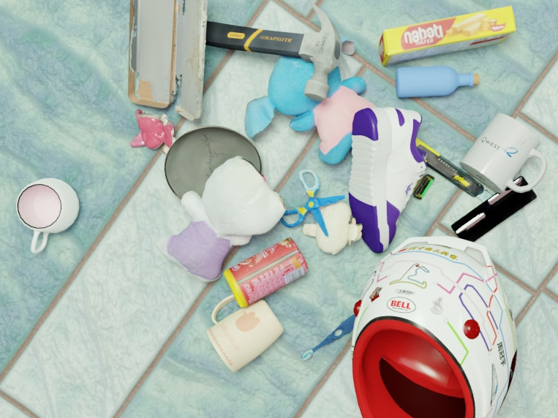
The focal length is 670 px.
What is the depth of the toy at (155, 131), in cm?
109.3
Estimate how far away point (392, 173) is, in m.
1.087
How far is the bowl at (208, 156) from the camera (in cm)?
107.4
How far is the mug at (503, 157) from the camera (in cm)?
105.3
